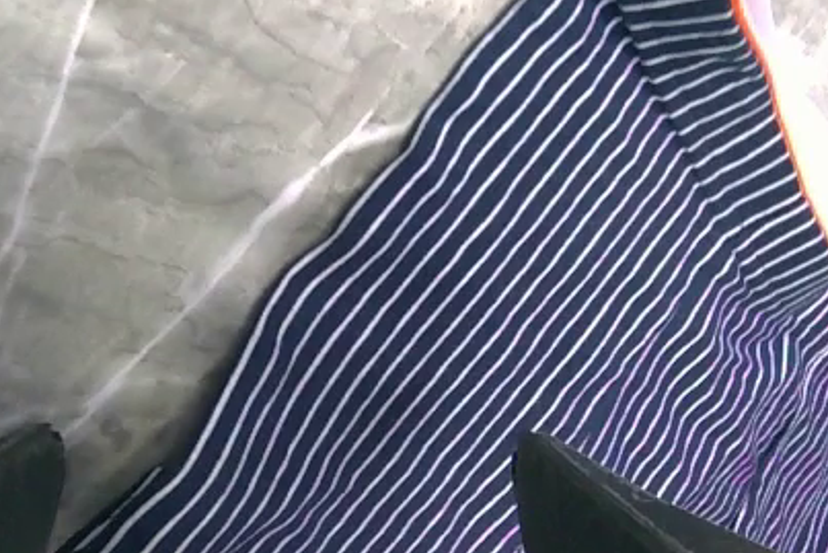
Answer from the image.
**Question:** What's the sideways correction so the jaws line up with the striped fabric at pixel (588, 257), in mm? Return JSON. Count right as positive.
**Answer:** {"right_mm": 75}

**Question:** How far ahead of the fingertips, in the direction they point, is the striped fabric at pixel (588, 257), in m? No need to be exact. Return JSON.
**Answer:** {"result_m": 0.07}

